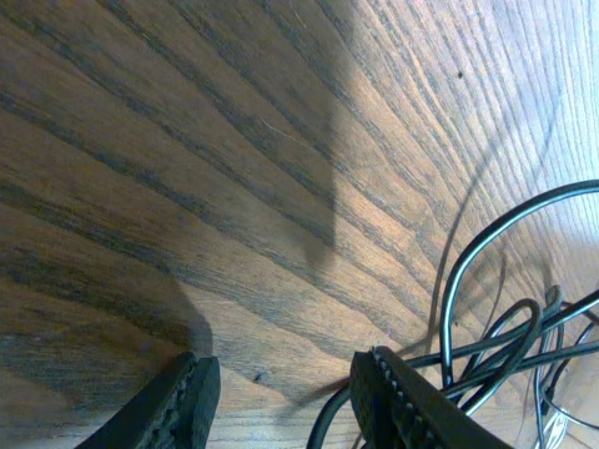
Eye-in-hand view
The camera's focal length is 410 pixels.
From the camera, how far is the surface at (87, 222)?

about 2.6 in

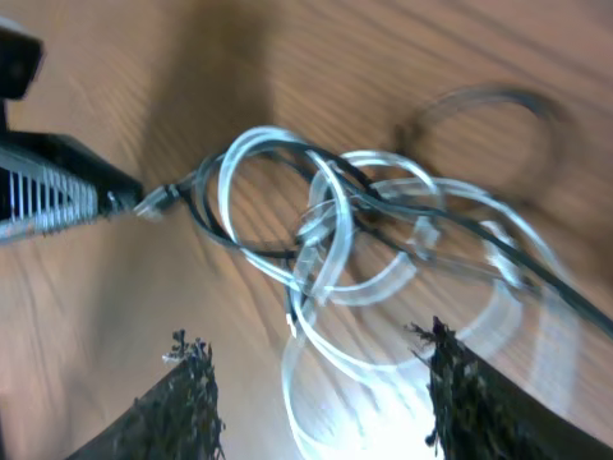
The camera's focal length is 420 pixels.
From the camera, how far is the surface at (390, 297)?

about 8.3 in

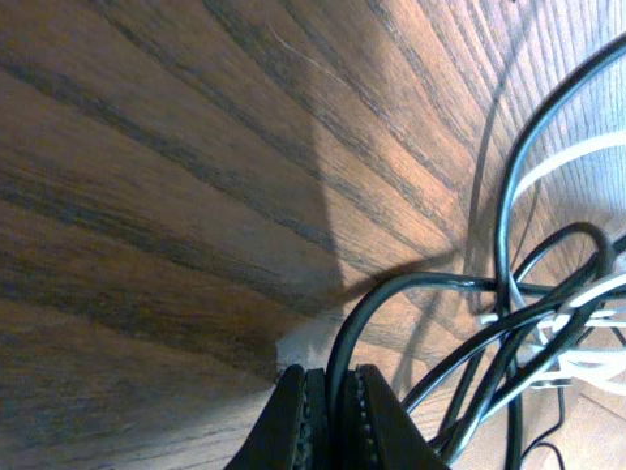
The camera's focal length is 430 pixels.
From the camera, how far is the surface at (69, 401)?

about 2.5 in

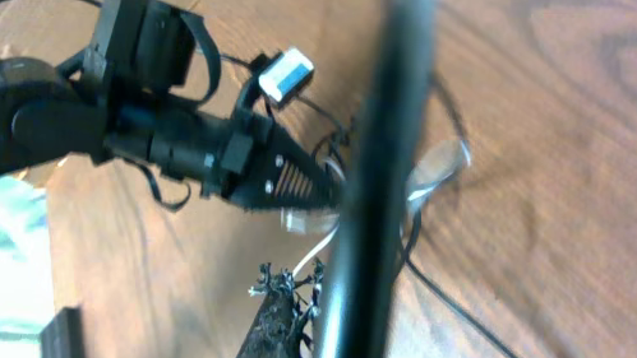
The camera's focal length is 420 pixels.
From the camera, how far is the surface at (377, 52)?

about 17.7 in

